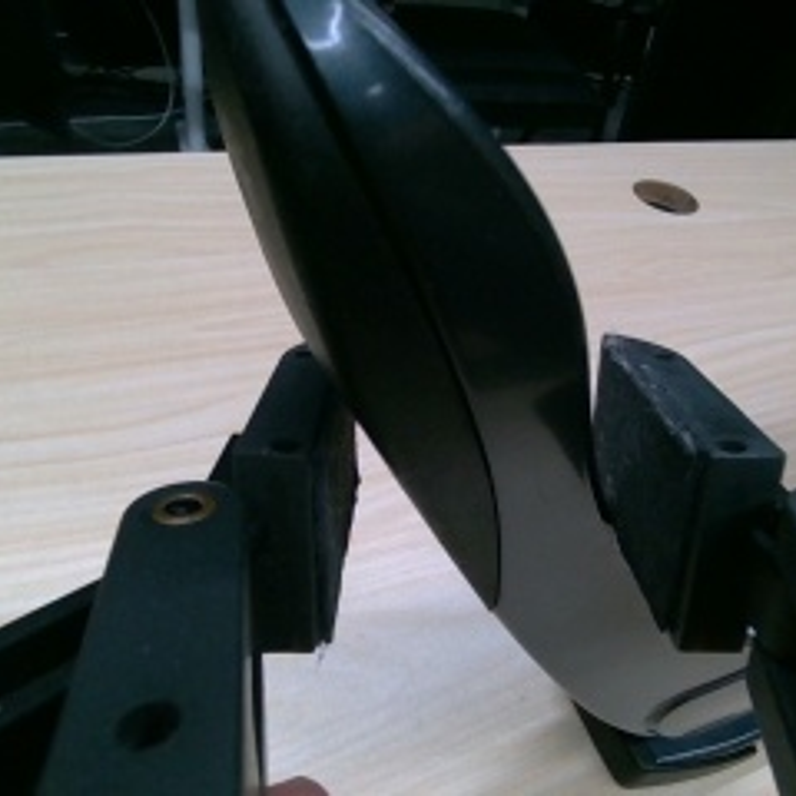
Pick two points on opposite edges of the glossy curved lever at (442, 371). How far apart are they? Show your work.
True span ≈ 2.8 cm
Edges: (357, 414), (579, 303)
Span in the image = √((579 - 357)² + (414 - 303)²) = 248 px
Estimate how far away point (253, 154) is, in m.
0.07
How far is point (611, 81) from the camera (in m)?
1.45
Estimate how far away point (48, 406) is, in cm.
29.6
